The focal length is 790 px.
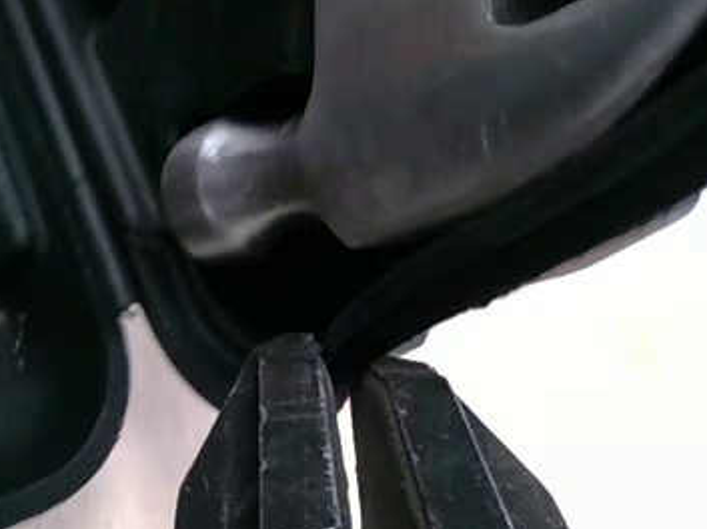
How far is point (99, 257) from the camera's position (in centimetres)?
14.7

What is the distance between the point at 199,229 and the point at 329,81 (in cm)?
3.7

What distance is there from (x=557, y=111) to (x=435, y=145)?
13 mm

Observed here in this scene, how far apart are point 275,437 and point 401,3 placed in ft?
0.173

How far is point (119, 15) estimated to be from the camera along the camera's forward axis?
0.512ft

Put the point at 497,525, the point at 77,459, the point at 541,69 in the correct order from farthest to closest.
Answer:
the point at 77,459
the point at 541,69
the point at 497,525

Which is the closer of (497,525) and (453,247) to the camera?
(497,525)

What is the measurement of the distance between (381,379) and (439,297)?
1.2 cm

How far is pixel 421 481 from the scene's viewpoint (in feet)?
0.232

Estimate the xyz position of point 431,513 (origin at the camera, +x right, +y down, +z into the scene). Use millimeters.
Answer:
(7, 21, 66)

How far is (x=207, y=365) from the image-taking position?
0.146 meters

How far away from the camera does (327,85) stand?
10.8 centimetres

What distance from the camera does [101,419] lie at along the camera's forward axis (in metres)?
0.136

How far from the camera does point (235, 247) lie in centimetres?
13.2

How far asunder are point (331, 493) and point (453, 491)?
11 millimetres

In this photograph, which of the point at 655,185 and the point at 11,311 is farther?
the point at 11,311

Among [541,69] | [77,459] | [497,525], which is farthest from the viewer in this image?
[77,459]

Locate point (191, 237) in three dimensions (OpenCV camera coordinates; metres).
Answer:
(-0.028, -0.005, 0.134)

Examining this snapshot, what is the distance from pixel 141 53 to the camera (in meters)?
0.149

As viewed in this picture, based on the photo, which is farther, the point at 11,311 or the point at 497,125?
the point at 11,311

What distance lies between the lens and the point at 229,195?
12.6 centimetres

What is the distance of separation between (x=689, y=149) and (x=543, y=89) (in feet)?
0.054

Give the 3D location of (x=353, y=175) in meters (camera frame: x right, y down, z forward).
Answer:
(0.000, -0.012, 0.107)
